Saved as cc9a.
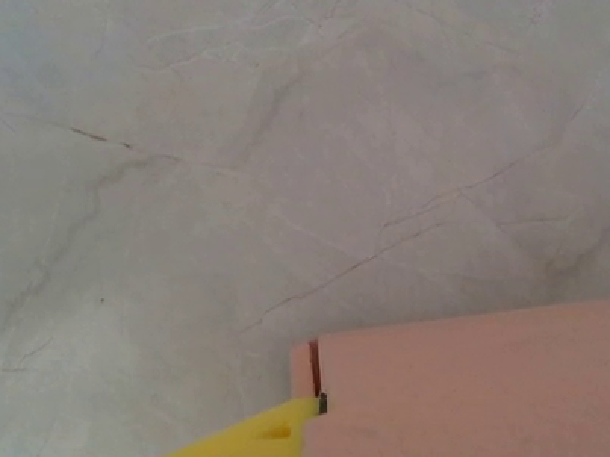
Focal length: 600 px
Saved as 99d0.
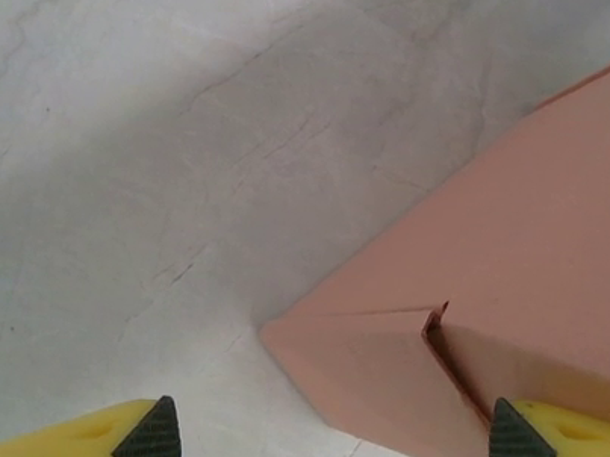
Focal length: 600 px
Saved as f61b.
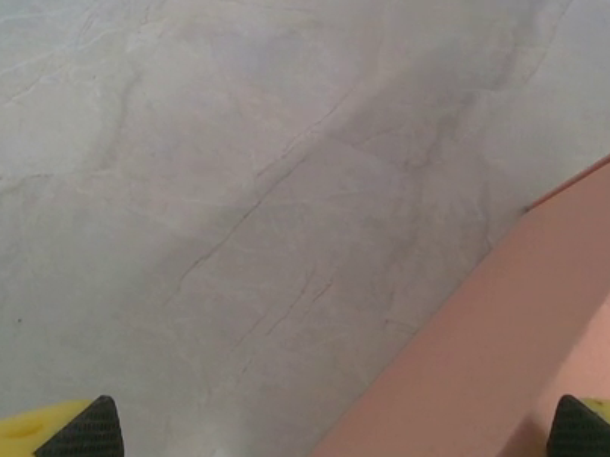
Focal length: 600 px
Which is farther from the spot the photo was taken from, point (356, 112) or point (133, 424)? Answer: Point (356, 112).
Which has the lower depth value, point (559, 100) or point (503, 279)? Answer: Point (503, 279).
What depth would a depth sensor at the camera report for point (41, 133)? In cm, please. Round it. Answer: About 19 cm.
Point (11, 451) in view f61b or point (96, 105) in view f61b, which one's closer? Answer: Point (11, 451) in view f61b.
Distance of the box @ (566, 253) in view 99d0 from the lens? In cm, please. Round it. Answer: About 10 cm.
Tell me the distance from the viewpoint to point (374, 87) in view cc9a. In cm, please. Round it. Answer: About 20 cm.
